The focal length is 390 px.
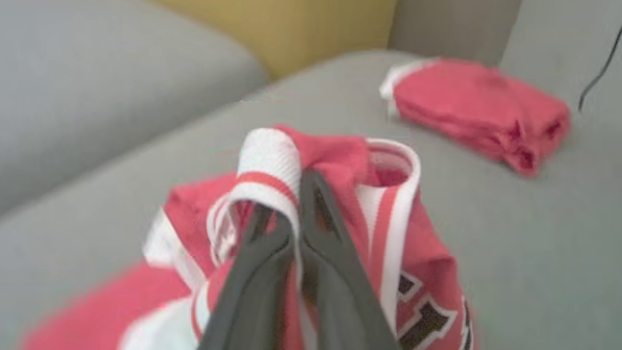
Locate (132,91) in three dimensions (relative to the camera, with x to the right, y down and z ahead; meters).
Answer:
(-0.236, -0.111, 0.502)

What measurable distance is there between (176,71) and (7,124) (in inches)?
8.60

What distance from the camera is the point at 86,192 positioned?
0.33m

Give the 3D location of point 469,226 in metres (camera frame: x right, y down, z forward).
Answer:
(0.123, 0.040, 0.313)

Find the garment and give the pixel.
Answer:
(413, 262)

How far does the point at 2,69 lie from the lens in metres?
0.49

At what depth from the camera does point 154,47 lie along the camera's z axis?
0.58 metres

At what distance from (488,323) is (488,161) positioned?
0.589 ft

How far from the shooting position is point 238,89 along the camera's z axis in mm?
599

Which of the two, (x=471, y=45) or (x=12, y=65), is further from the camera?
(x=471, y=45)

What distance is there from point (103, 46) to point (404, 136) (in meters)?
0.46

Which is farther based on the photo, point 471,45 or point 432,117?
point 471,45

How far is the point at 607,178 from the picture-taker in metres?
0.39

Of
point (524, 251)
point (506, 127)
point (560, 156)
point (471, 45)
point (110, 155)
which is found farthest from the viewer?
point (471, 45)

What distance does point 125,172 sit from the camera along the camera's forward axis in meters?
0.35

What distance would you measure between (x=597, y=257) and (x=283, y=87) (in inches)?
14.49

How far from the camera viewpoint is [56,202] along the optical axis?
318 mm

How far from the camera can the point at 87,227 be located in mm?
291
